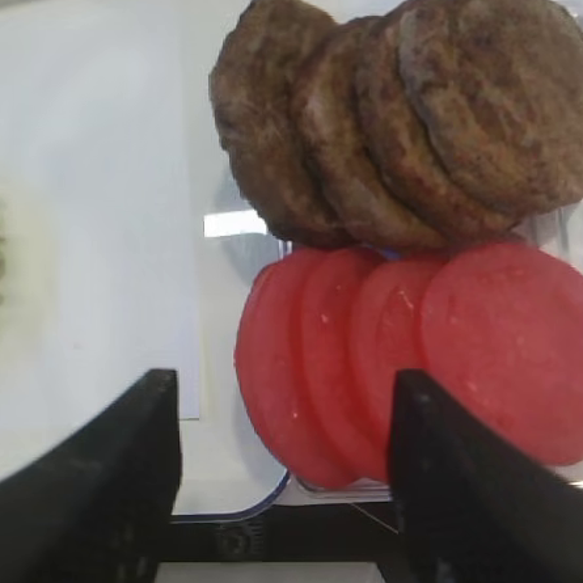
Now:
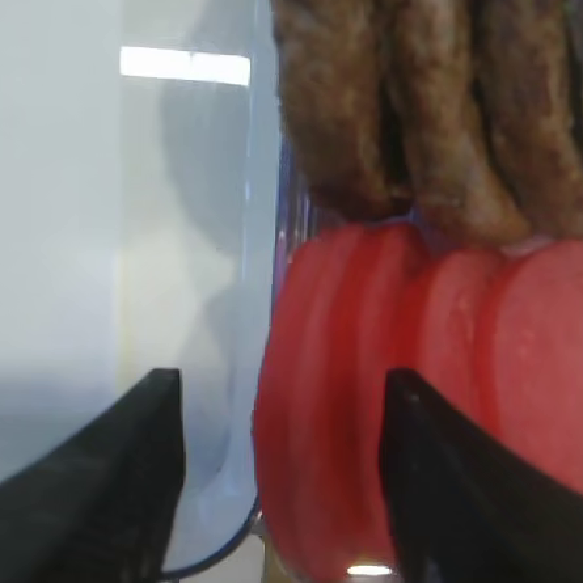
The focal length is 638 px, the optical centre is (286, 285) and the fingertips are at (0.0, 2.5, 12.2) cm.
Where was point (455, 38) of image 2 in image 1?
[334, 126]
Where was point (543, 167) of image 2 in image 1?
[417, 189]
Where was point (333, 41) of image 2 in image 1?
[249, 141]
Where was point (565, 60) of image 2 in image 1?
[413, 123]
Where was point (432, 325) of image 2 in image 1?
[371, 311]
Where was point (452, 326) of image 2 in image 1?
[393, 312]
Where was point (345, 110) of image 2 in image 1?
[267, 177]
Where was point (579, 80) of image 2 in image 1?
[427, 132]
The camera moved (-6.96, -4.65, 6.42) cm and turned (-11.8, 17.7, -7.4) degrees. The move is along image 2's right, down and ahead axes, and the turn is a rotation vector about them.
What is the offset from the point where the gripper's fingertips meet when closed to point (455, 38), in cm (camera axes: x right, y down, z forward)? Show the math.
Match in image 1: (334, 126)
Lens distortion: small
Without the rotation = (334, 126) rotated by (11.8, -17.7, 7.4) degrees = (162, -34)
Disparity in x = 162 - 455 = -293 px
Pixels from centre = 162 - 286 = -124 px
Depth = (focal length × move right - pixels from centre × move ahead) / disparity = (638 × (-6.96) - (-124) × 6.42) / (-293) = (-4440.48 - (-796.08)) / (-293) = -3644.4 / (-293) = 12.4 cm
Right of the camera = (x - centre x) × depth / focal length = (455 - 286) × 12.4 / 638 = 3.3 cm
Down from the camera = (y - centre y) × depth / focal length = (38 - 285) × 12.4 / 638 = -4.8 cm
From the fingertips = (right, down, depth) - fingertips = (3.3, -4.8, 12.4) - (0.0, 2.5, 12.2) = (3.3, -7.3, 0.2) cm
Between the fingers? no
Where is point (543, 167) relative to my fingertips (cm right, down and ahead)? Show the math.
Match in image 1: (417, 189)
Lens distortion: small
Without the rotation = (417, 189) rotated by (11.8, -17.7, 7.4) degrees = (240, 57)
Disparity in x = 240 - 543 = -303 px
Pixels from centre = 240 - 286 = -46 px
Depth = (focal length × move right - pixels from centre × move ahead) / disparity = (638 × (-6.96) - (-46) × 6.42) / (-303) = (-4440.48 - (-295.32)) / (-303) = -4145.16 / (-303) = 13.7 cm
Right of the camera = (x - centre x) × depth / focal length = (543 - 286) × 13.7 / 638 = 5.5 cm
Down from the camera = (y - centre y) × depth / focal length = (167 - 285) × 13.7 / 638 = -2.5 cm
From the fingertips = (right, down, depth) - fingertips = (5.5, -2.5, 13.7) - (0.0, 2.5, 12.2) = (5.5, -5.0, 1.5) cm
Between the fingers? no
